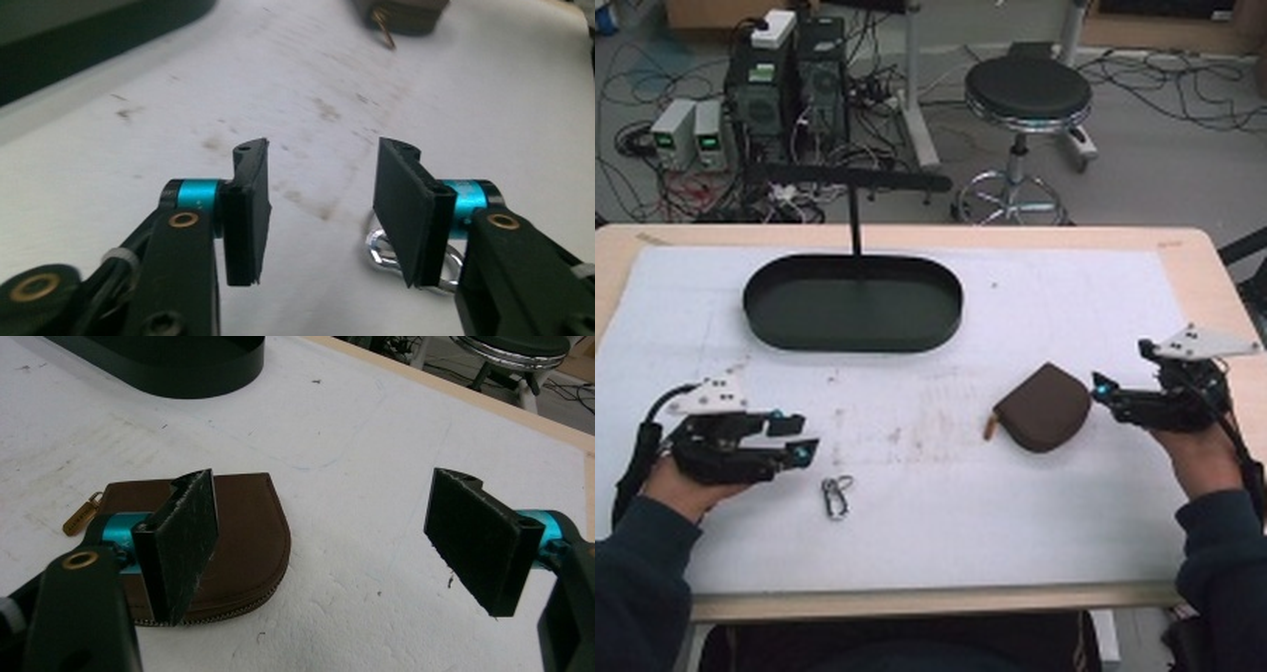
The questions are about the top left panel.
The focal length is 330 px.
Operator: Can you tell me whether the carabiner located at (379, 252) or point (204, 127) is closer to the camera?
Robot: The carabiner located at (379, 252) is closer to the camera.
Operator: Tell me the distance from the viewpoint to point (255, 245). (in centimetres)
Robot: I'd say 8.3 cm.
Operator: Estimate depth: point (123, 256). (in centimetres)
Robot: It's roughly 6.7 cm from the lens.
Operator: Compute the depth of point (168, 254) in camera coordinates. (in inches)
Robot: Roughly 2.4 in from the viewpoint.
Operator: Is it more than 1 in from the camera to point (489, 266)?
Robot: yes
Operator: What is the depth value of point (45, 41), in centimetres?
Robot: Its depth is about 16.3 cm.
